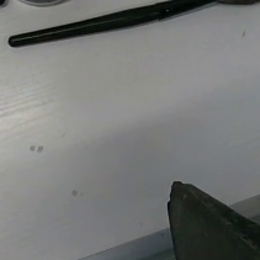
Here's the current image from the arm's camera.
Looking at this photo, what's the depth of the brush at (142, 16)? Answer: 33.4 cm
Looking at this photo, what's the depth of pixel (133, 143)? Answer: 33.9 cm
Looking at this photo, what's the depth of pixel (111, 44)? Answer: 33.7 cm
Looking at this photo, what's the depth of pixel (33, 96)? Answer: 32.9 cm
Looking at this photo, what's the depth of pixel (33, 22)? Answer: 32.9 cm
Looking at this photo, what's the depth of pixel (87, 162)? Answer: 33.4 cm
